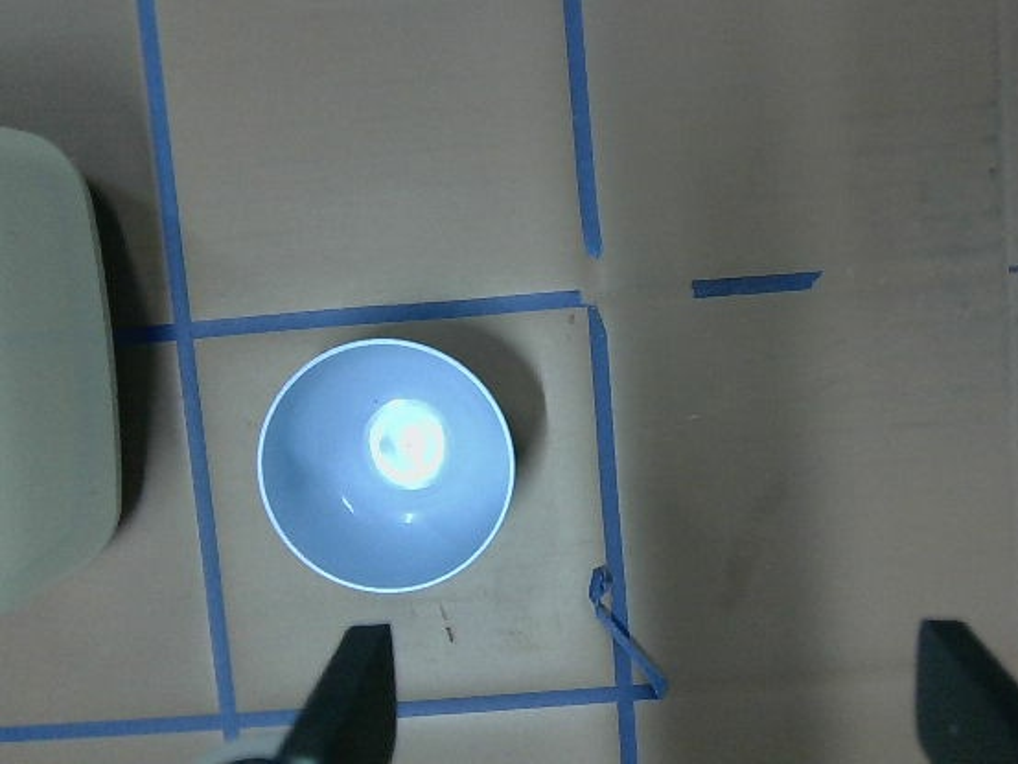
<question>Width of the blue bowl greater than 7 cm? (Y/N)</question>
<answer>Y</answer>
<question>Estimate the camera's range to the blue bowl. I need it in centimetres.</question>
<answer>50.0 cm</answer>
